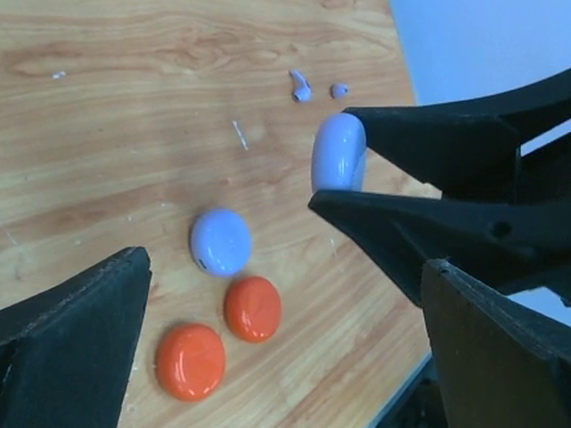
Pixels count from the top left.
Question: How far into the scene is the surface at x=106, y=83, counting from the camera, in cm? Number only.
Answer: 33.6

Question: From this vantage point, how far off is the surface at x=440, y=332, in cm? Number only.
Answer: 12.7

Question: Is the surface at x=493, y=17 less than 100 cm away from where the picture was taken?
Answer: yes

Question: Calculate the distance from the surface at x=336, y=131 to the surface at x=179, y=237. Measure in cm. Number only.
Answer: 16.8

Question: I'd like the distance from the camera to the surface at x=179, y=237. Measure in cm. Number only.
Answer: 36.2

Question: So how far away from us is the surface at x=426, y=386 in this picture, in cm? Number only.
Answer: 57.1

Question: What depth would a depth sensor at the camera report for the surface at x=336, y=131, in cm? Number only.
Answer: 23.7

